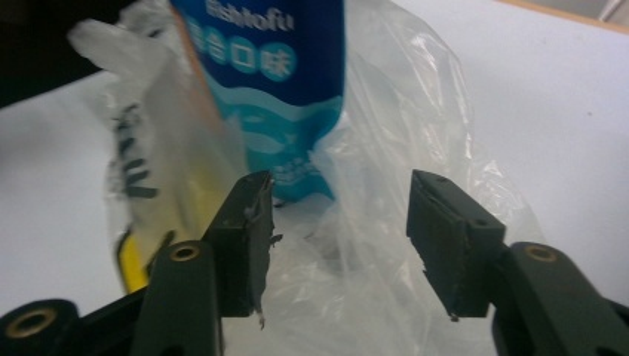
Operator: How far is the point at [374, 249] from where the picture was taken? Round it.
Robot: 18 cm
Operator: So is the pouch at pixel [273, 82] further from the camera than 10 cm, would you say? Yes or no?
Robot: yes
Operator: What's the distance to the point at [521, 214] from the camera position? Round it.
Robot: 19 cm
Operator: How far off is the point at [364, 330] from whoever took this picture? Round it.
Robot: 15 cm
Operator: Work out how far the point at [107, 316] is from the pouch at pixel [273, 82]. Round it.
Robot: 10 cm
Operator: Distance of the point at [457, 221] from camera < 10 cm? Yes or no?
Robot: yes
